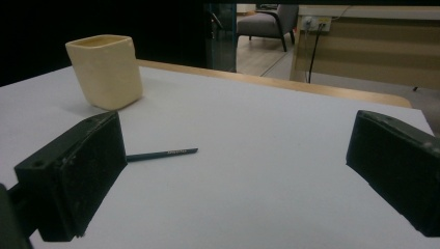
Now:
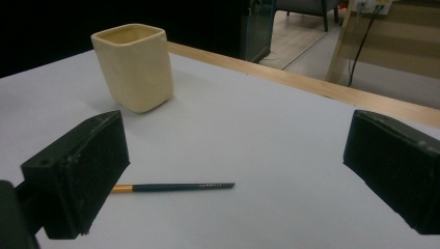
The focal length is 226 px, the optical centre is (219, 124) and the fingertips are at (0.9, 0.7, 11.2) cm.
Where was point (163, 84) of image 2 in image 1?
[133, 84]
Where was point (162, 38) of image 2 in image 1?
[129, 43]
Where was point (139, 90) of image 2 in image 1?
[111, 88]
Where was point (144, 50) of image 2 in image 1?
[114, 52]
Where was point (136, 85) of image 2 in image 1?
[108, 83]
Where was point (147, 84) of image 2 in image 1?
[119, 83]
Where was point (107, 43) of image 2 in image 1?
[80, 47]
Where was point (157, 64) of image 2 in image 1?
[126, 65]
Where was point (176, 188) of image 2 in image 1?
[148, 157]
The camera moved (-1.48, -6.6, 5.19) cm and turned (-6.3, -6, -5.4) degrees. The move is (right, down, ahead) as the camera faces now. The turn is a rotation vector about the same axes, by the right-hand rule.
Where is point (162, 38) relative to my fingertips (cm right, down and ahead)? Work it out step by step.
Same point in image 1: (129, 43)
Lens distortion: small
Without the rotation = (129, 43) rotated by (6.3, 6, 5.4) degrees = (161, 10)
Disparity in y = 10 - 38 = -28 px
Pixels from centre = 10 - 124 = -114 px
Depth = (focal length * move down - pixels from centre * move ahead) / disparity = (226 * (-6.6) - (-114) * 5.19) / (-28) = (-1491.6 - (-591.66)) / (-28) = -899.94 / (-28) = 32.1 cm
Right of the camera = (x - centre x) * depth / focal length = (162 - 219) * 32.1 / 226 = -8.1 cm
Down from the camera = (y - centre y) * depth / focal length = (38 - 124) * 32.1 / 226 = -12.2 cm
Offset = (right, down, depth) - fingertips = (-8.1, -12.2, 32.1) - (0.9, 0.7, 11.2) = (-9.0, -12.9, 20.9) cm
Between the fingers? no
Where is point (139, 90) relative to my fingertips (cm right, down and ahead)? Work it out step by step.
Same point in image 1: (111, 88)
Lens distortion: small
Without the rotation = (111, 88) rotated by (6.3, 6, 5.4) degrees = (141, 55)
Disparity in y = 55 - 90 = -35 px
Pixels from centre = 55 - 124 = -69 px
Depth = (focal length * move down - pixels from centre * move ahead) / disparity = (226 * (-6.6) - (-69) * 5.19) / (-35) = (-1491.6 - (-358.11)) / (-35) = -1133.49 / (-35) = 32.4 cm
Right of the camera = (x - centre x) * depth / focal length = (139 - 219) * 32.4 / 226 = -11.5 cm
Down from the camera = (y - centre y) * depth / focal length = (90 - 124) * 32.4 / 226 = -4.9 cm
Offset = (right, down, depth) - fingertips = (-11.5, -4.9, 32.4) - (0.9, 0.7, 11.2) = (-12.4, -5.6, 21.2) cm
Between the fingers? no
